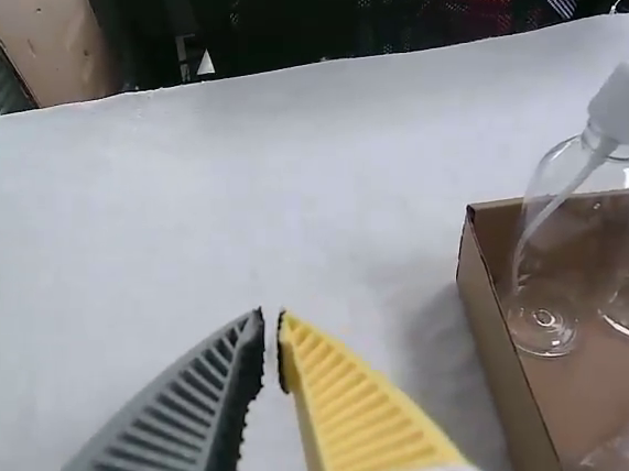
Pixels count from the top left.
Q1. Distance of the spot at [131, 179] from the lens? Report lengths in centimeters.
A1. 35.5 cm

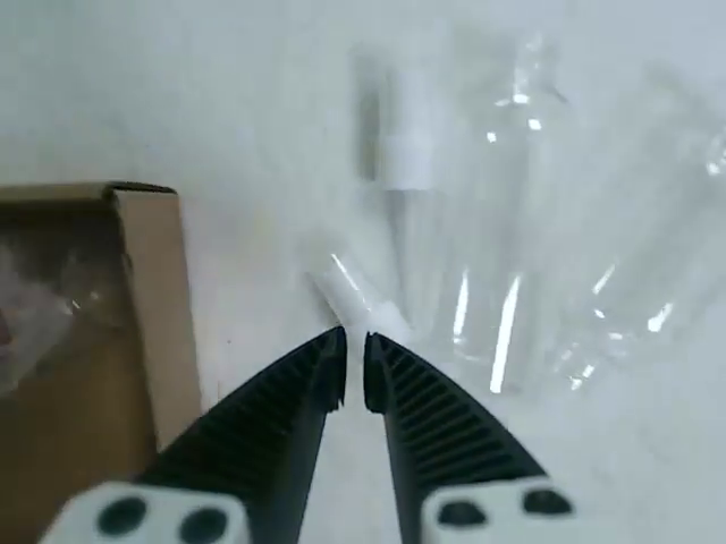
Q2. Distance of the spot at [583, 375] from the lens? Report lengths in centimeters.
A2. 20.2 cm

